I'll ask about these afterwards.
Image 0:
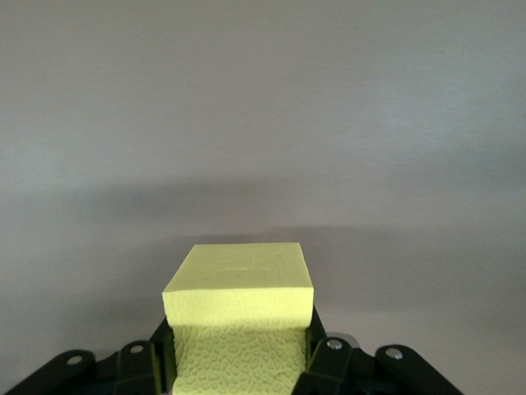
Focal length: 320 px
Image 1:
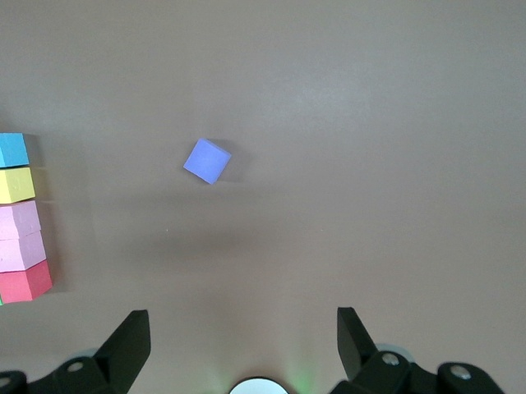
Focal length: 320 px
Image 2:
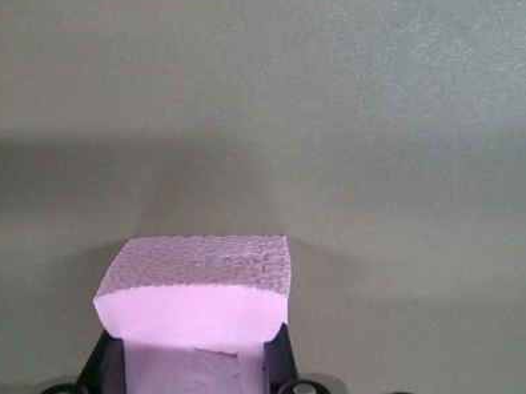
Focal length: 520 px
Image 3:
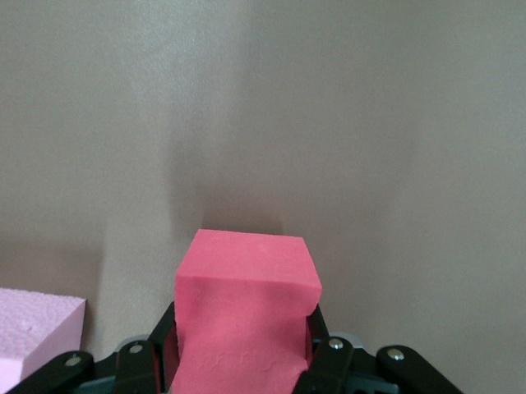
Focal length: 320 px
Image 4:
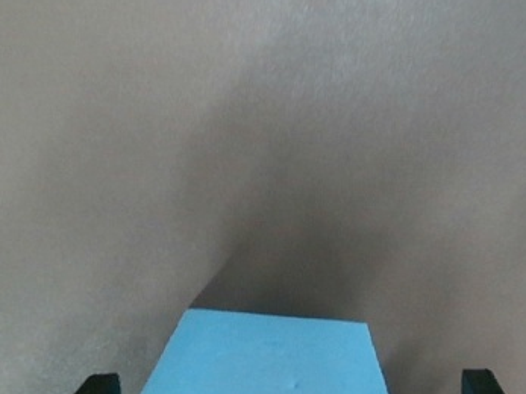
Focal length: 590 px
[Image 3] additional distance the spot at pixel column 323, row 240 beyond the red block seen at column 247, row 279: 0.074 m.
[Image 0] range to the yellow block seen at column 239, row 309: 0.125 m.
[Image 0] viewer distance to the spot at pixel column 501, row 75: 0.223 m.
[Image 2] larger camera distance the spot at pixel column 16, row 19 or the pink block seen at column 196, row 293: The spot at pixel column 16, row 19.
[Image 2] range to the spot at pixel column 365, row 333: 0.206 m.
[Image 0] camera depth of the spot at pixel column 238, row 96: 0.237 m.
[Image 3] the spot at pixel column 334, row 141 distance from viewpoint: 0.191 m.
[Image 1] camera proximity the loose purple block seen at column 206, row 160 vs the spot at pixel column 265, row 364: The loose purple block seen at column 206, row 160.
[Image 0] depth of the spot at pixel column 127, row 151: 0.247 m.
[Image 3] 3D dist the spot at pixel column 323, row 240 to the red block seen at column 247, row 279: 0.086 m.
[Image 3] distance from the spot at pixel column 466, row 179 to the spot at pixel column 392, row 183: 0.051 m.
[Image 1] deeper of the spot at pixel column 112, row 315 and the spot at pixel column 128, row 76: The spot at pixel column 112, row 315.
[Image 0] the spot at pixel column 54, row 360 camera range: 0.105 m.
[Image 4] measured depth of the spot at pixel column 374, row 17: 0.178 m.
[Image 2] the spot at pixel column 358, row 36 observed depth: 0.185 m.
